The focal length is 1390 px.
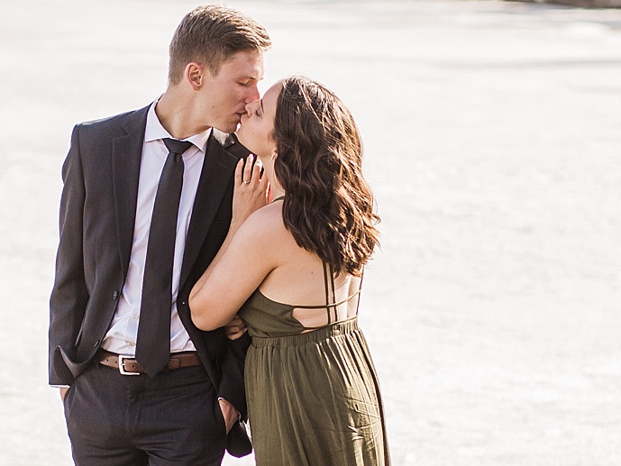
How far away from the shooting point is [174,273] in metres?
3.02

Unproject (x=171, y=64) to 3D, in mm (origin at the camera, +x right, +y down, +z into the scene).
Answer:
(-303, -366, 3055)

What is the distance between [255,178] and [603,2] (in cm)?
3323

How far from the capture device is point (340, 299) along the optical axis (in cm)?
301

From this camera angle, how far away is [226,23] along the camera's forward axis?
298 centimetres

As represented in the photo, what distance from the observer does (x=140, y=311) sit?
117 inches

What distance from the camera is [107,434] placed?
9.79 ft

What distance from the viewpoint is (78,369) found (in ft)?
10.0

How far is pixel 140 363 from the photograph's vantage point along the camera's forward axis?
2.96m

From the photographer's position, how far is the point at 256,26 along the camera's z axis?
301 centimetres

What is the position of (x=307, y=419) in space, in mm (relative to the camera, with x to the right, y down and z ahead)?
(-6, 392, 2925)

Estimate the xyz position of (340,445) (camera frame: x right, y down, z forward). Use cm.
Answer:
(6, 45, 295)

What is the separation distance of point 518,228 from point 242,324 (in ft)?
27.8

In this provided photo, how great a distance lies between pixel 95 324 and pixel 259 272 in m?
0.39

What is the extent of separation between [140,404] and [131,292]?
9.9 inches

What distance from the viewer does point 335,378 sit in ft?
9.68
